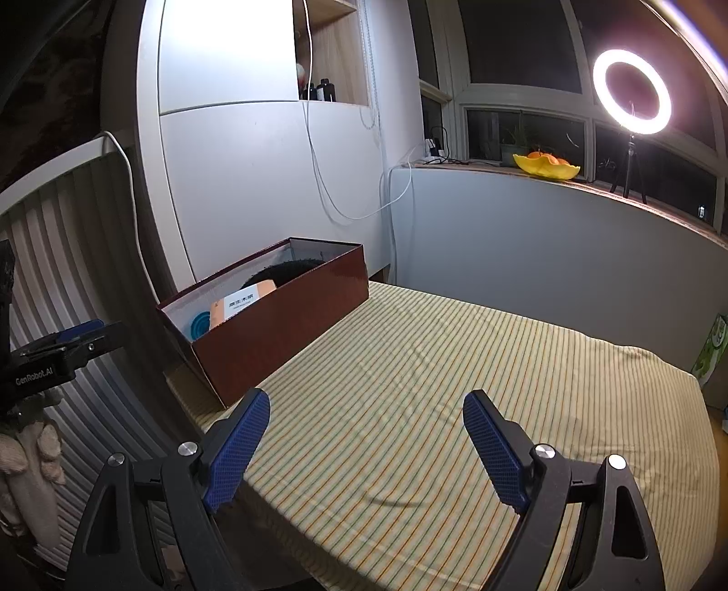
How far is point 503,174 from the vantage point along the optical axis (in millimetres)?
588

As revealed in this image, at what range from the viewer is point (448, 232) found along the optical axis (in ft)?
2.481

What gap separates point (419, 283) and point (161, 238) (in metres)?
0.749

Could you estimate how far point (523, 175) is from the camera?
0.600 meters

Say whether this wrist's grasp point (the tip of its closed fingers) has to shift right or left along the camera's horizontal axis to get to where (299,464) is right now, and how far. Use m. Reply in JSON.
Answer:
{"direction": "left", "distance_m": 0.064}

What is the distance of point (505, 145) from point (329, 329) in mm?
1189

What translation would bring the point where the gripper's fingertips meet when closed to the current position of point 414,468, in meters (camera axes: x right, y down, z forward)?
(0.043, 0.101, 0.094)

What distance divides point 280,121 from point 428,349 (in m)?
0.503

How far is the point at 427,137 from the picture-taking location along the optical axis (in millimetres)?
949

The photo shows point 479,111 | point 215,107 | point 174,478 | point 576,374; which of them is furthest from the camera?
point 479,111

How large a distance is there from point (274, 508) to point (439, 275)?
0.774m

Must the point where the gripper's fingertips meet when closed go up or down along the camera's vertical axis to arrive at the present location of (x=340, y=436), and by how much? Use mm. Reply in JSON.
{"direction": "down", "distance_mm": 85}

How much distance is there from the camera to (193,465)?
0.203 feet

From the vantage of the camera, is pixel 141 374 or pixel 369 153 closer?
pixel 141 374

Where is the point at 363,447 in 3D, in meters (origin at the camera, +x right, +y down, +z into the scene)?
(-0.002, 0.126, 0.249)

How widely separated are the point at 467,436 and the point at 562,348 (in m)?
0.203

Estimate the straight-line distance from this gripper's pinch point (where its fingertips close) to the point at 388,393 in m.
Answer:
0.186

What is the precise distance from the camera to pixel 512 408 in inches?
10.24

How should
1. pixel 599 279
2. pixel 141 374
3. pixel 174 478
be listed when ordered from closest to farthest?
1. pixel 174 478
2. pixel 141 374
3. pixel 599 279

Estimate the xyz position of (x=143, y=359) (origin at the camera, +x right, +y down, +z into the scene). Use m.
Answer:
(-0.462, 0.092, 0.445)

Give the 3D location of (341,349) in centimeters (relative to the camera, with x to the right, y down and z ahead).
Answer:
(-3.3, 4.7, 38.3)

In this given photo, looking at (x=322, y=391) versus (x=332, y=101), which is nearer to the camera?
(x=322, y=391)

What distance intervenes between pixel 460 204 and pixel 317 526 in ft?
2.486

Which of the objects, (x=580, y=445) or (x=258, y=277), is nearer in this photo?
(x=580, y=445)

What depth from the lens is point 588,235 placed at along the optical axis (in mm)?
514

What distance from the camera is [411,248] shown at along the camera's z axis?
2.802 ft

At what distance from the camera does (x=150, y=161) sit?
0.273 m
